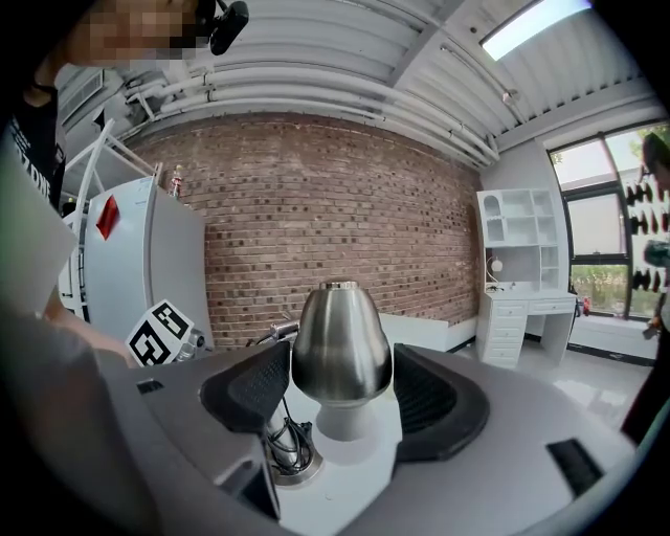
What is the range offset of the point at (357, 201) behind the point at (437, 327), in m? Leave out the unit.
0.41

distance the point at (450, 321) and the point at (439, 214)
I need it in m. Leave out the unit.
1.29

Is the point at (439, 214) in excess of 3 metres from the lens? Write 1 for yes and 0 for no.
0

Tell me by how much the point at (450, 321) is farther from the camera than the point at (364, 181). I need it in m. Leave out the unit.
0.33

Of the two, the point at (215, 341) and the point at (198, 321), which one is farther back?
point at (215, 341)

